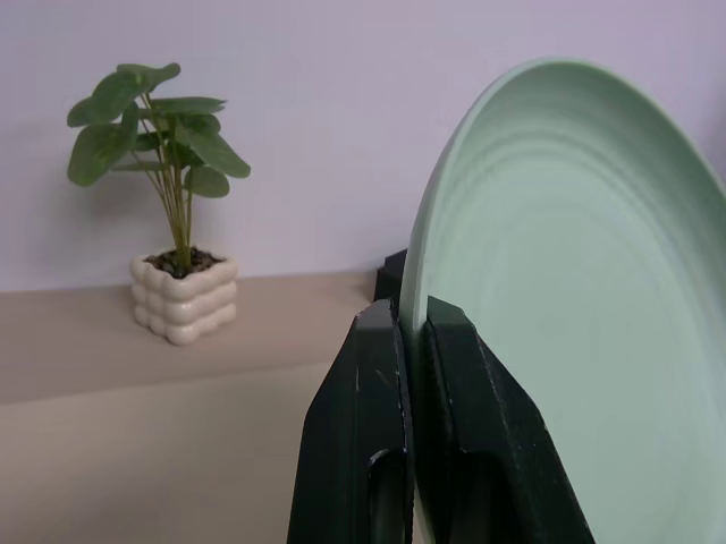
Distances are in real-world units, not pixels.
distance from point (444, 312) to point (563, 129)? -> ~11.1 cm
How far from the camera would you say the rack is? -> not in view
What depth would a depth sensor at the camera report for point (402, 377)? -> ~7.0 cm
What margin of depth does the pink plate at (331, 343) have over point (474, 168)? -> not in the image
what depth is the small potted plant at -> ~46.5 cm
